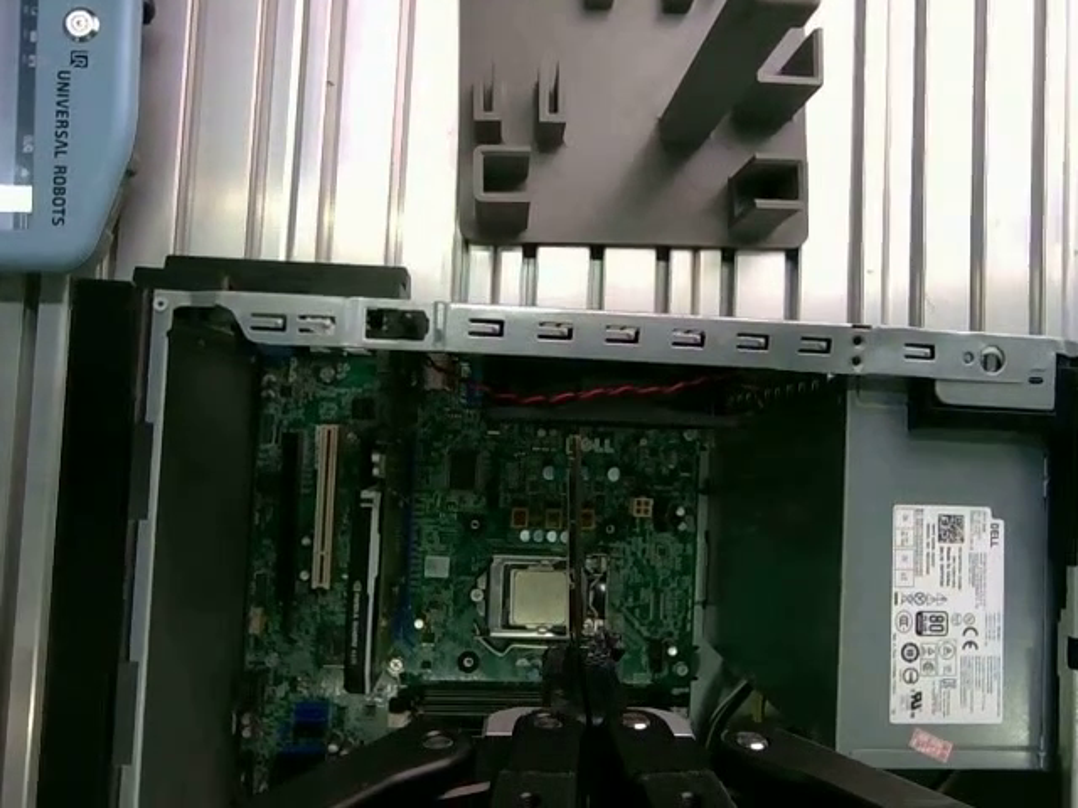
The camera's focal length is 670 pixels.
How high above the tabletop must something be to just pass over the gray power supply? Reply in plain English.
It reaches 16.1 cm.
